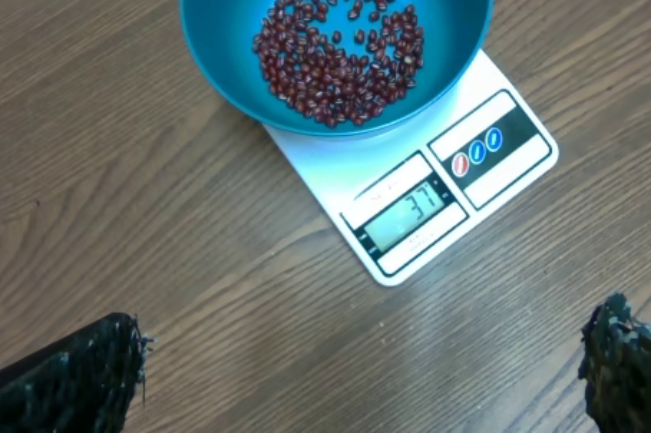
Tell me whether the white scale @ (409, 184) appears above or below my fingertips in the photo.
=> above
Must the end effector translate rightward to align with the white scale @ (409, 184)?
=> yes
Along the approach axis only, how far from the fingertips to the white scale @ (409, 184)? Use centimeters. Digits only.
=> 20.3
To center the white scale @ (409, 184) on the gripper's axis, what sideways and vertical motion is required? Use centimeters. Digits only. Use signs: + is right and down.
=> (2.8, 6.8)
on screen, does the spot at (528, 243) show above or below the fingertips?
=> above
